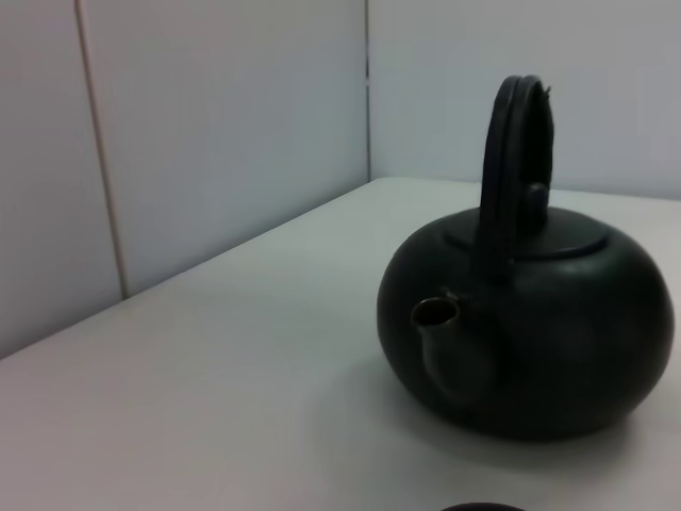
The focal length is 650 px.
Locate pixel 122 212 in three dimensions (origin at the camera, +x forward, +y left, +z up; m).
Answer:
(0.455, 0.147, 0.032)

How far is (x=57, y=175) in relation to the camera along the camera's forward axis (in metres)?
0.405

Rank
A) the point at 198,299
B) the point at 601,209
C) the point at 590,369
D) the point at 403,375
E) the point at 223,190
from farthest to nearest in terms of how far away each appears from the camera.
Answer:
the point at 601,209 > the point at 223,190 > the point at 198,299 > the point at 403,375 > the point at 590,369

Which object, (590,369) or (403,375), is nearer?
(590,369)

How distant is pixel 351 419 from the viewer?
1.030 feet

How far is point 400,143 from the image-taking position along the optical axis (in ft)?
2.521

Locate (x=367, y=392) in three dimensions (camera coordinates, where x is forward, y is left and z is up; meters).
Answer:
(0.336, -0.018, -0.070)

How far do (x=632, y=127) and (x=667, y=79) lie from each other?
5.3 cm

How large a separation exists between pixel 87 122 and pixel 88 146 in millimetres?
15

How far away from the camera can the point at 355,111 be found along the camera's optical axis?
0.738 m

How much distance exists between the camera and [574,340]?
25.7cm

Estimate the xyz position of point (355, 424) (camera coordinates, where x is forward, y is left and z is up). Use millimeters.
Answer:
(310, -11, -79)

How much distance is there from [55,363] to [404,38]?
0.520 m

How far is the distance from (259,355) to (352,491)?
129mm

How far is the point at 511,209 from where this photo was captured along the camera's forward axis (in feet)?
0.842

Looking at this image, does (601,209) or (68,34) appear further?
(601,209)

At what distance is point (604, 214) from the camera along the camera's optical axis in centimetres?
60.9

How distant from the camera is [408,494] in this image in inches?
10.37

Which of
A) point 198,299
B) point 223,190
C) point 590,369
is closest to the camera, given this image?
point 590,369

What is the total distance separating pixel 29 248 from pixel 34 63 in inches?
4.30

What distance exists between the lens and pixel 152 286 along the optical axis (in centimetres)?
48.8

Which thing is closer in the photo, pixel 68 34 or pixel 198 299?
pixel 68 34

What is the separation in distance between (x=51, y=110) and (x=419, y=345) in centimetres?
26.9
